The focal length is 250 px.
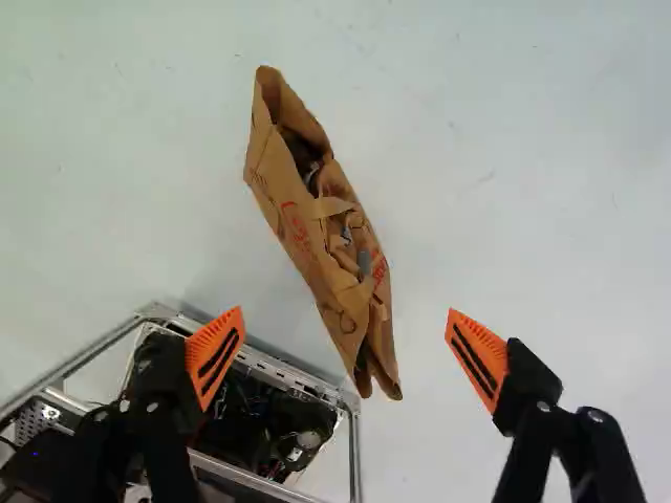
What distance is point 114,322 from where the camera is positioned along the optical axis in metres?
0.632

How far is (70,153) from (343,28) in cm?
60.7

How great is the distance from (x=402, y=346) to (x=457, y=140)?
19.44 inches

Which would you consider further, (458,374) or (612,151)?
(458,374)

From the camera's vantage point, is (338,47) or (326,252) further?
(338,47)

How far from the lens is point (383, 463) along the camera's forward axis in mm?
787

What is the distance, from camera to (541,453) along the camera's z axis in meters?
0.087

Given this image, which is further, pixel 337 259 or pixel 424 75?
pixel 424 75

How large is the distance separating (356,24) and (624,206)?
66.8 cm

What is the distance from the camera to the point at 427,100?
1.548 ft

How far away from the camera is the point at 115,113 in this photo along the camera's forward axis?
1.582 ft

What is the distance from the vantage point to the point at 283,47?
0.446 meters

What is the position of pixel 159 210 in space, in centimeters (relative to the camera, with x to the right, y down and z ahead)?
(-40.7, -11.1, 54.5)

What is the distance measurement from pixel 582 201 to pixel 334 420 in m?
0.742

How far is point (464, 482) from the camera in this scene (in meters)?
0.818

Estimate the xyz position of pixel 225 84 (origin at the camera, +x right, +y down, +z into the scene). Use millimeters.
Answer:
(-225, -331, 465)

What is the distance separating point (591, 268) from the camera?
58.9cm
